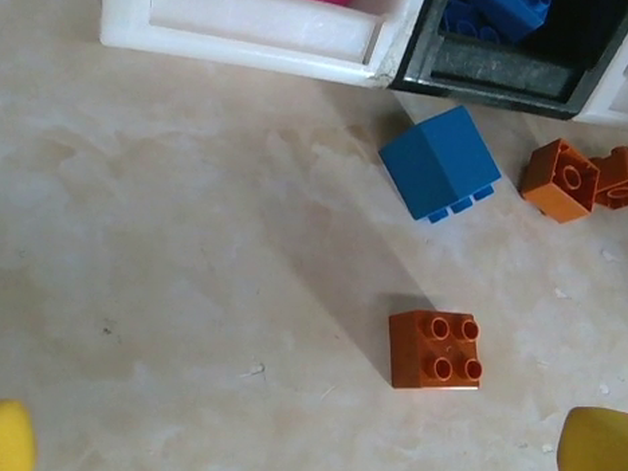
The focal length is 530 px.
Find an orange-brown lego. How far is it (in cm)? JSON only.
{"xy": [432, 342], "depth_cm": 21.6}
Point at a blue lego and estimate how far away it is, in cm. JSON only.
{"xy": [442, 168], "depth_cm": 22.7}
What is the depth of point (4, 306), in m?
0.17
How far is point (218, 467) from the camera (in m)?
0.19
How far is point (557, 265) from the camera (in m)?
0.29
